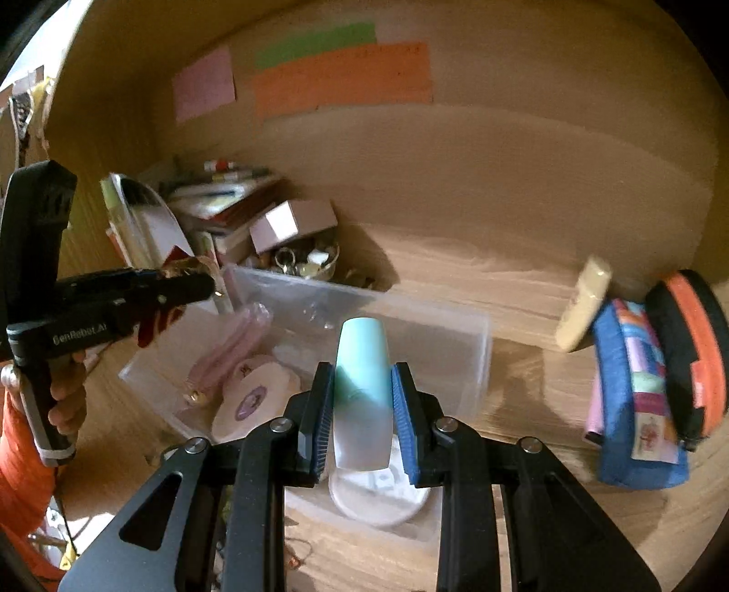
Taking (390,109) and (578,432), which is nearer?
(578,432)

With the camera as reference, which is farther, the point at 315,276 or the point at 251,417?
the point at 315,276

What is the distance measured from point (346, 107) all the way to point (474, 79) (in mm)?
127

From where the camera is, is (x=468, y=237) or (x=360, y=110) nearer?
(x=360, y=110)

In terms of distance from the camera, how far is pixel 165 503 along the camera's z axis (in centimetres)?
4.2

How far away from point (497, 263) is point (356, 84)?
0.231 m

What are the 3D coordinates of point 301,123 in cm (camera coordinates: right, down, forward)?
(-6.4, -19.6, 25.8)

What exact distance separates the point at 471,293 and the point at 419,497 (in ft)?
0.751

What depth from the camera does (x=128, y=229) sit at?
0.278m

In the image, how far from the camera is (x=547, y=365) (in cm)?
22.8

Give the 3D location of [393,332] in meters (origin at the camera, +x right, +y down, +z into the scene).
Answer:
(0.028, 0.024, 0.235)

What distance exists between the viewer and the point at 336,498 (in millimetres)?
143

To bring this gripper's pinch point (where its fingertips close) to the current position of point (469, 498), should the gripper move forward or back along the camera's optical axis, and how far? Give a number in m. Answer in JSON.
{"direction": "back", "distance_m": 0.084}

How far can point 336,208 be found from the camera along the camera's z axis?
31.3 centimetres

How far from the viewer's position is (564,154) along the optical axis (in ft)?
0.555

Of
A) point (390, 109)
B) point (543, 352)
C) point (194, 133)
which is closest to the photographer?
point (390, 109)

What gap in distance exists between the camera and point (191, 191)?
28.8 centimetres

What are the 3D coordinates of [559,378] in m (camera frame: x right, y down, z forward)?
(0.192, 0.072, 0.215)

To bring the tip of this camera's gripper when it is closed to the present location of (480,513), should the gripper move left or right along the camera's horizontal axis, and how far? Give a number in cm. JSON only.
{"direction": "right", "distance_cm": 2.3}

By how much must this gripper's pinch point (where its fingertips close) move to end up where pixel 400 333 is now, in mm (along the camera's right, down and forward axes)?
(32, -12, 103)

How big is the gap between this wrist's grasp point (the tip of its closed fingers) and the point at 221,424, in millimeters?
100

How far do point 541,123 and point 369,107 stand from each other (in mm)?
158

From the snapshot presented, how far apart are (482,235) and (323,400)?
0.239 metres

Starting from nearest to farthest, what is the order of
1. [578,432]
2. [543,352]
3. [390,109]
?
1. [578,432]
2. [390,109]
3. [543,352]

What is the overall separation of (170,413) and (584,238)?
1.226ft

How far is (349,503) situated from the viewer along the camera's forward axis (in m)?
0.140

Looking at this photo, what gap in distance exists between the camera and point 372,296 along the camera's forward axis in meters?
0.217
